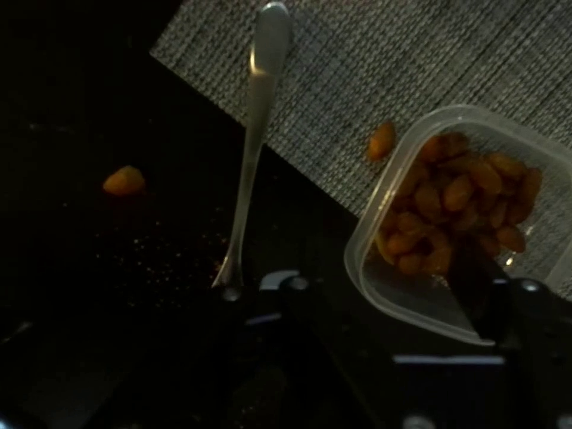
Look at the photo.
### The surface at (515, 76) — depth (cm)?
18.1 centimeters

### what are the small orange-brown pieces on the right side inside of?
they're in a clear plastic container.

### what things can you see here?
a metal utensil, a clear plastic container of orange-brown nut-like pieces, a couple of loose pieces, a woven grey placemat and a dark table, with parts of a black gripper at the bottom.

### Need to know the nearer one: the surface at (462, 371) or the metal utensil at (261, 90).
The surface at (462, 371)

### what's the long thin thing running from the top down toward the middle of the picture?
a metal utensil

